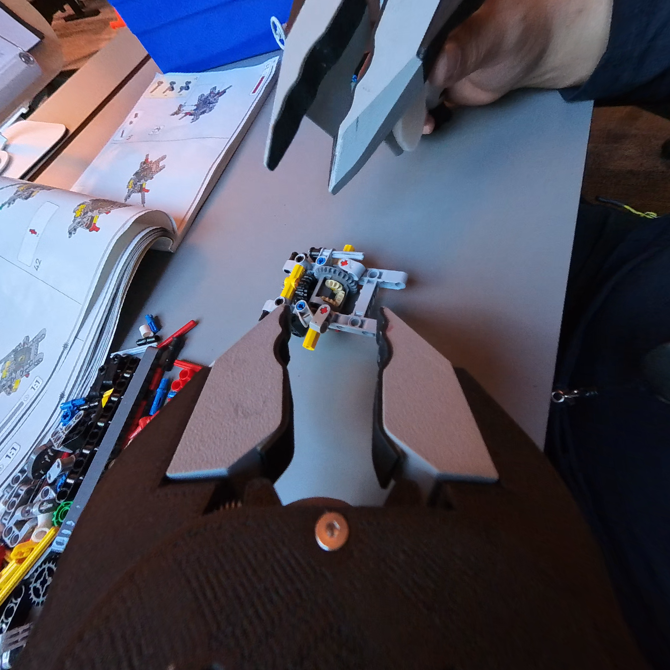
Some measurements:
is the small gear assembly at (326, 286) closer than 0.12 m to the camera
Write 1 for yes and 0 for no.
0
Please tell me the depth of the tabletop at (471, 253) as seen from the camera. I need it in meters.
I'd say 0.180 m.
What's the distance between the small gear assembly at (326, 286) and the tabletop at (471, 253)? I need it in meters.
About 0.096 m.
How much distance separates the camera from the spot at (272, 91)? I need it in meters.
0.319 m or so.
